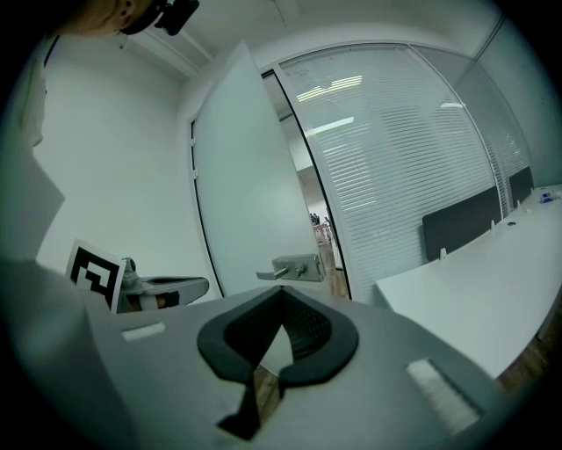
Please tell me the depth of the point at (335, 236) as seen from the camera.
Approximately 58.0 cm.
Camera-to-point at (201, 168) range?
84.0 cm or so.
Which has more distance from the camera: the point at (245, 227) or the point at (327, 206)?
The point at (245, 227) sits farther back.
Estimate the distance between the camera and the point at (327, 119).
It's about 55.4 cm away.
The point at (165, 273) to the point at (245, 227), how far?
Close to 60.4 cm.
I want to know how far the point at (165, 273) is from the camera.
The camera is 63.6 cm from the point at (165, 273).
